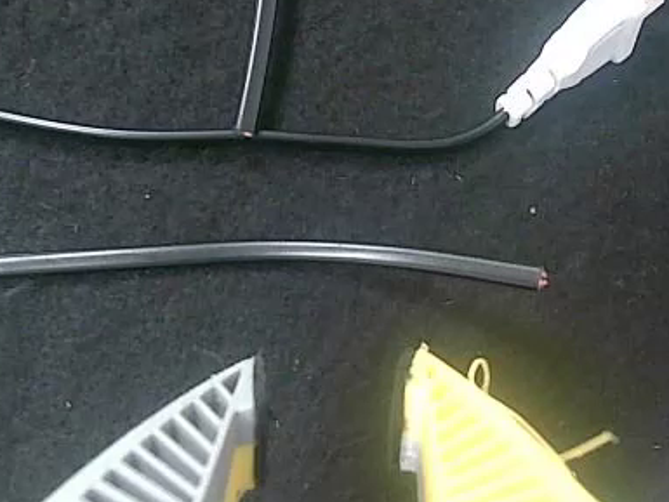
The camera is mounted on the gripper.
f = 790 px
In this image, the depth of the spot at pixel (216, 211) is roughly 18.3 centimeters.
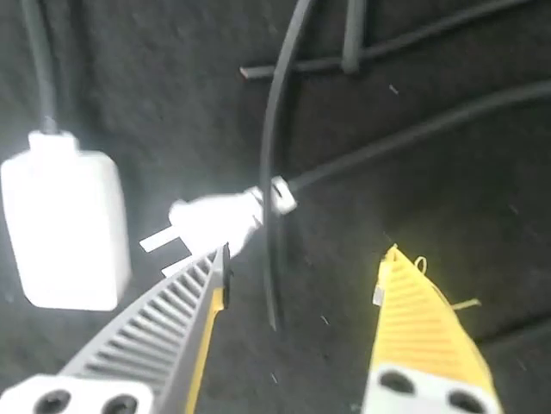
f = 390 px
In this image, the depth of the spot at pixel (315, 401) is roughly 16.2 centimeters.
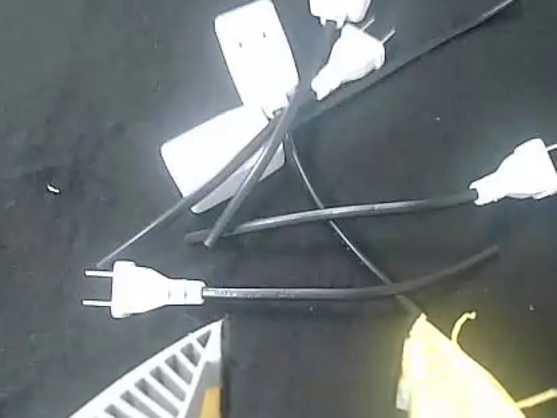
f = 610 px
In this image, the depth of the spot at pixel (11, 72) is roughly 31.9 centimeters.
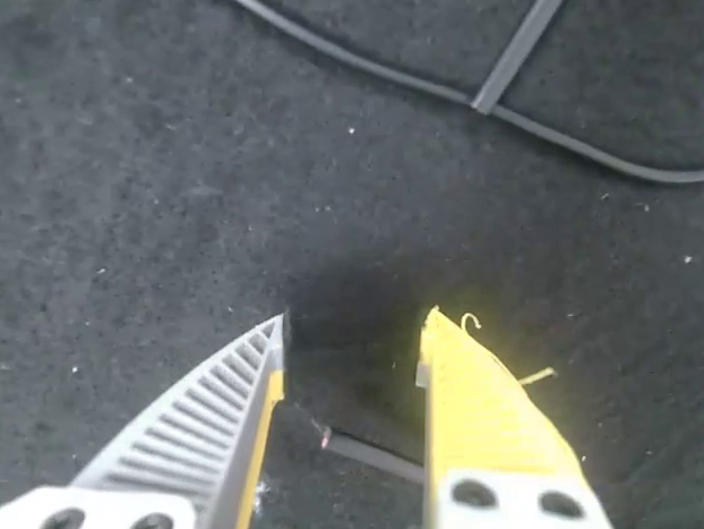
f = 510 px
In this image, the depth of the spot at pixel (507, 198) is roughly 12.0 centimeters.
